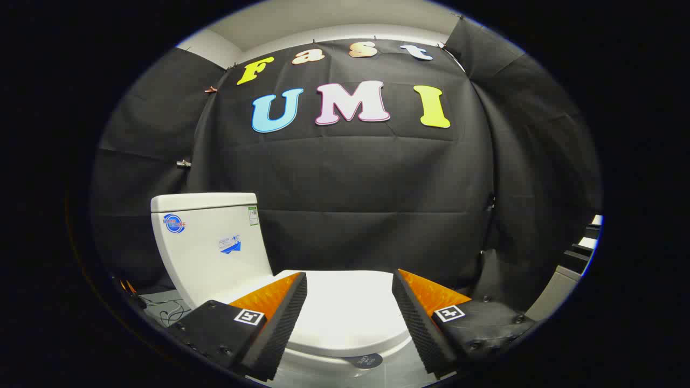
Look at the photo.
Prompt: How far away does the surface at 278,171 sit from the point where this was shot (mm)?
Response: 834 millimetres.

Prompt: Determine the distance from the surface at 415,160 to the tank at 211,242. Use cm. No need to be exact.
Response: They're about 87 centimetres apart.

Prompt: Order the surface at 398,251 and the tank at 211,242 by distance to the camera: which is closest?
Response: Going with the tank at 211,242.

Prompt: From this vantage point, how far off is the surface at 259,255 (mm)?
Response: I'd say 479 millimetres.

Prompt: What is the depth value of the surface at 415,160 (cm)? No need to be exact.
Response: Approximately 78 centimetres.

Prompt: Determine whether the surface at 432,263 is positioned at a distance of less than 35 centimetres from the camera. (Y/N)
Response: N.

